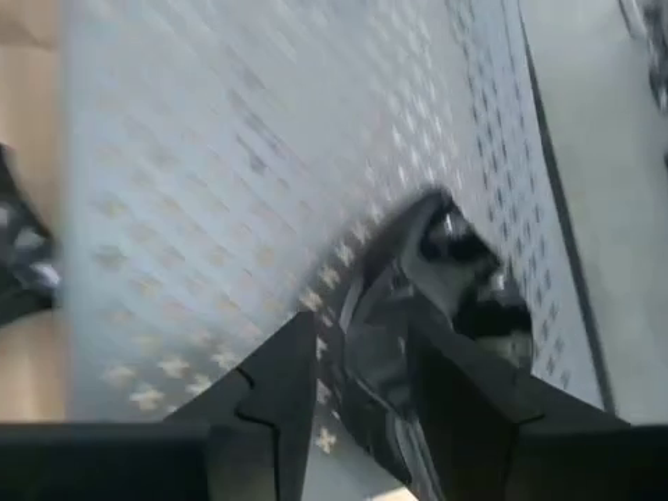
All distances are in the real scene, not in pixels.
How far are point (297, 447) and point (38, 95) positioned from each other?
0.265 m

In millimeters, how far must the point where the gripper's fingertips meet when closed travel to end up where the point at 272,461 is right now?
54

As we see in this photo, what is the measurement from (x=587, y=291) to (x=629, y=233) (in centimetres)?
41.0

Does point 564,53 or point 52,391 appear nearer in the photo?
point 52,391

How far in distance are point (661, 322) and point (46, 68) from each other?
226.2 cm

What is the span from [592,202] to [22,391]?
1985 millimetres

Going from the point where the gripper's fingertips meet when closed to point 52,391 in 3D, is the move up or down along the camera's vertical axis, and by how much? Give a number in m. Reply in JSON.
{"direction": "down", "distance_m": 0.055}

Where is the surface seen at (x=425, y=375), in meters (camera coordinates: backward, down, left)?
(-0.092, 0.025, -0.018)

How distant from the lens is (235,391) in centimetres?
6.6

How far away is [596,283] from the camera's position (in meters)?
1.716

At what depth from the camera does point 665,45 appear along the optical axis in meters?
2.027

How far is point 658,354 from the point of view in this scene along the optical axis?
72.54 inches

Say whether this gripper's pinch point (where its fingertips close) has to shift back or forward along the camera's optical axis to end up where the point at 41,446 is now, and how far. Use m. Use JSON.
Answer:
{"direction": "back", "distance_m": 0.075}

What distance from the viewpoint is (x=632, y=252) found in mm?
1871

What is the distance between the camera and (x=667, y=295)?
193.5 cm

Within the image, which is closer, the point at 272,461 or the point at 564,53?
the point at 272,461

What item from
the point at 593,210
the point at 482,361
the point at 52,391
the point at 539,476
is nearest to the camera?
the point at 539,476

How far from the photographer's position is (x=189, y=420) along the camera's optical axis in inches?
2.26

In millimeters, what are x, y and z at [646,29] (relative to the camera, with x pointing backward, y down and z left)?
(-2246, -1080, -1529)

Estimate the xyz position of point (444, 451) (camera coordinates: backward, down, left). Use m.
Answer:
(-0.084, 0.037, -0.020)

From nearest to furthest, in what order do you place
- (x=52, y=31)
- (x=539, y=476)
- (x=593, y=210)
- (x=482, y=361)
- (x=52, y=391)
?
(x=539, y=476) → (x=482, y=361) → (x=52, y=391) → (x=52, y=31) → (x=593, y=210)

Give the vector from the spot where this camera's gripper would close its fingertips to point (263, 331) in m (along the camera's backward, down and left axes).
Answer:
(-0.042, 0.009, 0.031)

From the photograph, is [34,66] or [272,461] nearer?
[272,461]

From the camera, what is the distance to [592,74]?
199.4 cm

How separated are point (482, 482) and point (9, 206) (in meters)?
0.244

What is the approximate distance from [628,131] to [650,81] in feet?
0.938

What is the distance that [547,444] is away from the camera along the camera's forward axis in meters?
0.053
